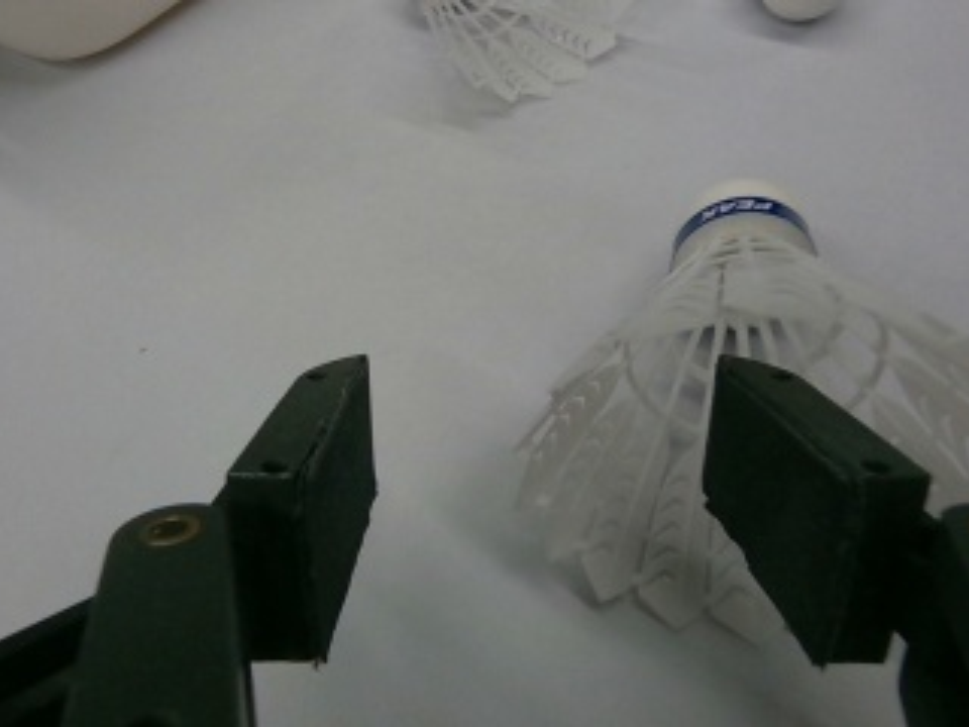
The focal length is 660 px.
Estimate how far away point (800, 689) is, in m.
0.098
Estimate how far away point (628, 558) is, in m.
0.112
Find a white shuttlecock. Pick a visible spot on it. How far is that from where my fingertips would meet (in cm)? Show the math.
Where the fingertips would meet: at (535, 413), depth ≈ 11.2 cm
White shuttlecock: at (522, 43), depth ≈ 20.0 cm
Ahead = object depth - fingertip depth = 20.0 - 11.2 = 8.8 cm
Right of the fingertips ≈ 0.3 cm
Down from the fingertips ≈ -10.6 cm
Total distance = √(ahead² + right² + down²) = √(8.8² + 0.3² + (-10.6)²) = 13.8 cm
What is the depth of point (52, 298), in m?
0.171
